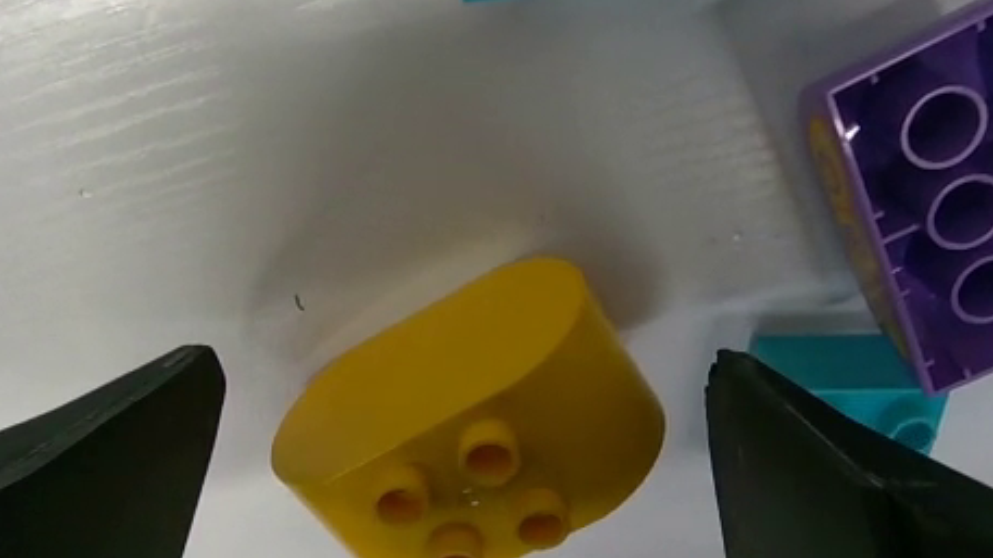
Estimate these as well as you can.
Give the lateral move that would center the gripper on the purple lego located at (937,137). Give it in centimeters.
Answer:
8 cm to the right
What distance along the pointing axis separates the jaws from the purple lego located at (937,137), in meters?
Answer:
0.02 m
